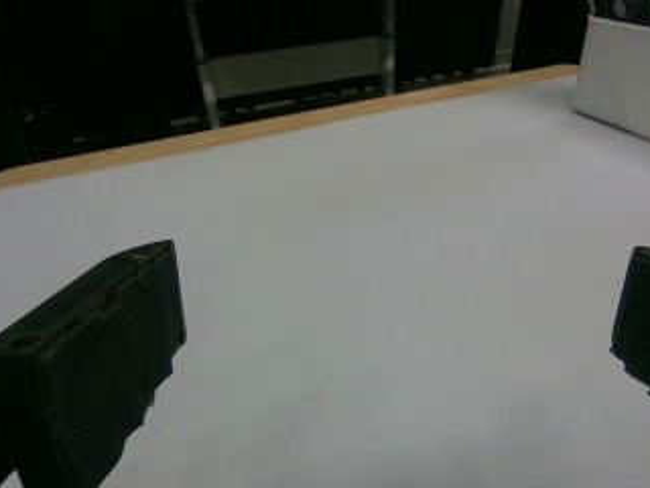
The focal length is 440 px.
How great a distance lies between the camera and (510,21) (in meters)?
2.463

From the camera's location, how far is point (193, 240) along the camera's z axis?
1.032 ft

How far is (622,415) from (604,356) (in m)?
0.033

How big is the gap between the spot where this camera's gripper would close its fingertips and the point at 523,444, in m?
0.121

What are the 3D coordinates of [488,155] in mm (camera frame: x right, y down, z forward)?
(150, -81, 394)

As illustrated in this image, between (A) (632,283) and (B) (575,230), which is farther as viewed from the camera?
(B) (575,230)

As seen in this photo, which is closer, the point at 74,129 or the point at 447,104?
the point at 447,104

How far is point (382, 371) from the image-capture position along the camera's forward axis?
215 millimetres

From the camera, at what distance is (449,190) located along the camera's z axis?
0.349 m

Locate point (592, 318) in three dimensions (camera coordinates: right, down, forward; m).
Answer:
(0.147, 0.041, 0.231)

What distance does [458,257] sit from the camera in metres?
0.280

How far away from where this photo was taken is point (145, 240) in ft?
1.045

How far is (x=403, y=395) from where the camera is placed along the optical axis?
203 mm

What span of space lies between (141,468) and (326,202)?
0.710 ft

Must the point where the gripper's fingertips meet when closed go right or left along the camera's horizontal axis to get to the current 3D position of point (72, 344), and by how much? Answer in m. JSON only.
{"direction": "left", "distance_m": 0.053}

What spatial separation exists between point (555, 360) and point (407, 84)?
2.487m

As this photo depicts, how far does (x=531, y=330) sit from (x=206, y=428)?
169 millimetres

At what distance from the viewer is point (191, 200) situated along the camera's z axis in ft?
1.180

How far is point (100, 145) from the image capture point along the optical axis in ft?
6.181

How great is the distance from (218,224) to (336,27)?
1.673 metres

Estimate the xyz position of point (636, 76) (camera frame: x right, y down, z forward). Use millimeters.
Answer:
(290, -156, 388)

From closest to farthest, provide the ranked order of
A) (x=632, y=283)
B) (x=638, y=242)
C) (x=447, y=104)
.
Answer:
1. (x=632, y=283)
2. (x=638, y=242)
3. (x=447, y=104)

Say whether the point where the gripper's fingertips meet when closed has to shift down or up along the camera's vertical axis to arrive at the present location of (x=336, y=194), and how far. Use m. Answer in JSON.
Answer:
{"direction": "up", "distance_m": 0.047}

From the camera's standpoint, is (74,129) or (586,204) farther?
(74,129)

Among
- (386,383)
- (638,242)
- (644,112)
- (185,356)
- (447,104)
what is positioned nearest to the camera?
(386,383)

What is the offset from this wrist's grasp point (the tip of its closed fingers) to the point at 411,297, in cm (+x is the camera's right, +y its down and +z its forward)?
(3.2, 2.4, 14.1)

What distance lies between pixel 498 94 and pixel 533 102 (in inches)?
1.75
